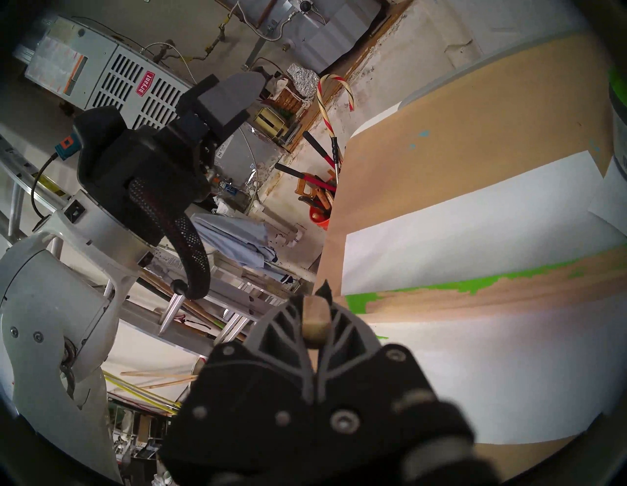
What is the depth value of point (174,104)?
1.006 metres

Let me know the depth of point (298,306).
0.114 metres

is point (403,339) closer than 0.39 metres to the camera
Yep

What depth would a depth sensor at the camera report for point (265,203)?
1.343 metres

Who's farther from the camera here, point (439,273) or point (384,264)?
Point (384,264)

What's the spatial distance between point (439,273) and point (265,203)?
1.212 metres

